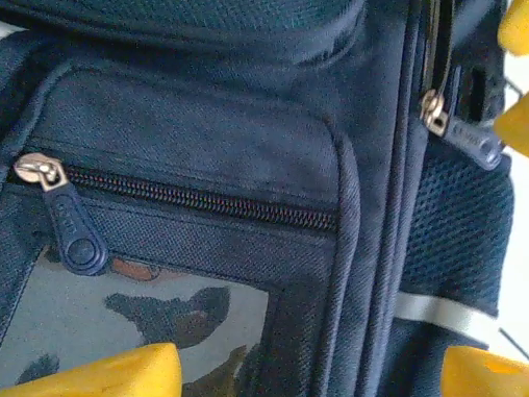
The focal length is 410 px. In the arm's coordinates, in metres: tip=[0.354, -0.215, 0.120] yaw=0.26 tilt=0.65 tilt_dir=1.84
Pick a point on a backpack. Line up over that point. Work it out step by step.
Backpack: pixel (221, 163)
Going straight down, the gripper lands at: (310, 348)
Offset right in the picture ~ -0.030 m
Offset up in the picture ~ 0.060 m
Picture right, in the arm's axes = (cos(yaw), sin(yaw)) = (cos(0.26), sin(0.26)) = (0.966, 0.257)
Picture up, in the arm's axes = (-sin(yaw), cos(yaw)) = (-0.257, 0.966)
Move = offset right * picture right + offset up * picture up = -0.030 * (0.966, 0.257) + 0.060 * (-0.257, 0.966) = (-0.044, 0.050) m
Target = tip + move = (0.354, -0.215) + (-0.044, 0.050) = (0.310, -0.165) m
Distance to move = sqrt((-0.044)**2 + 0.050**2) = 0.067 m
Lined up before moving (within 0.02 m)? 0.067 >= 0.02, so no
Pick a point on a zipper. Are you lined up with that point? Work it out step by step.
Zipper: pixel (476, 141)
Going straight down, the gripper lands at: (310, 348)
Offset right in the picture ~ 0.067 m
Offset up in the picture ~ 0.075 m
Picture right, in the arm's axes = (cos(yaw), sin(yaw)) = (cos(0.26), sin(0.26)) = (0.966, 0.257)
Picture up, in the arm's axes = (-sin(yaw), cos(yaw)) = (-0.257, 0.966)
Move = offset right * picture right + offset up * picture up = 0.067 * (0.966, 0.257) + 0.075 * (-0.257, 0.966) = (0.045, 0.090) m
Target = tip + move = (0.354, -0.215) + (0.045, 0.090) = (0.399, -0.125) m
Distance to move = sqrt(0.045**2 + 0.090**2) = 0.101 m
Lined up (within 0.02 m)? 0.101 >= 0.02, so no
